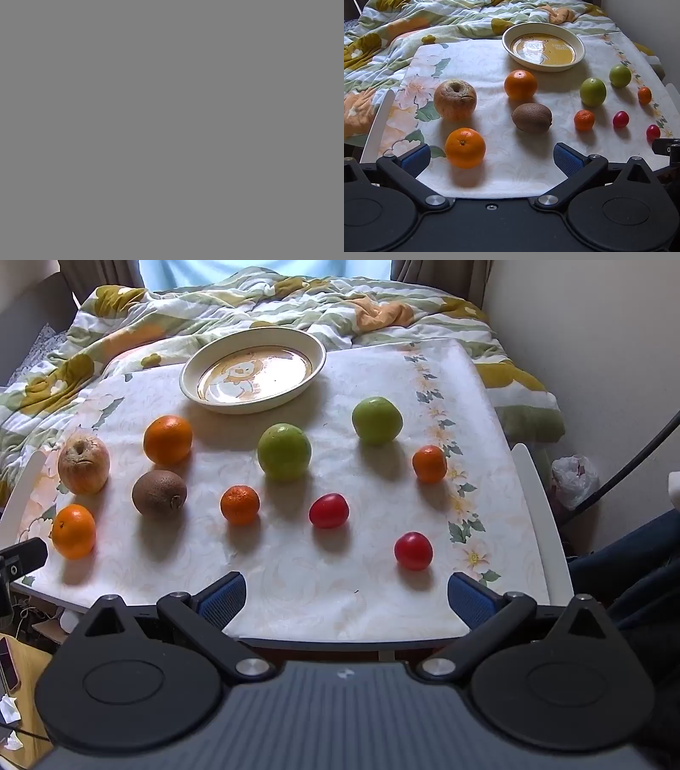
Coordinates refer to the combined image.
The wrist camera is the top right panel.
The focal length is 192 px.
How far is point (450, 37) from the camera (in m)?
0.809
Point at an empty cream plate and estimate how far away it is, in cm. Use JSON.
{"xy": [544, 46], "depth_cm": 44.8}
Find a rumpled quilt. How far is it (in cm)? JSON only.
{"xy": [389, 38], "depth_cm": 85.6}
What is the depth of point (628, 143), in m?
0.267
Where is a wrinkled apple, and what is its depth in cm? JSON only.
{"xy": [455, 100], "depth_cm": 27.6}
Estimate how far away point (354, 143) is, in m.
0.624
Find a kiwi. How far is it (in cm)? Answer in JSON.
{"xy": [532, 117], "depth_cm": 27.5}
